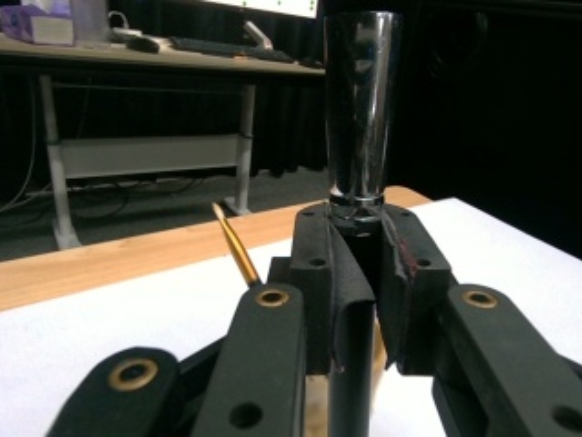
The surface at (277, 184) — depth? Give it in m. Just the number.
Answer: 2.35
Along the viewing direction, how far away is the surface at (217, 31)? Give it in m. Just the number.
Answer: 1.65
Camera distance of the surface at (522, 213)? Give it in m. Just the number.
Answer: 1.15
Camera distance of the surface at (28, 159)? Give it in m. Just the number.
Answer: 1.57
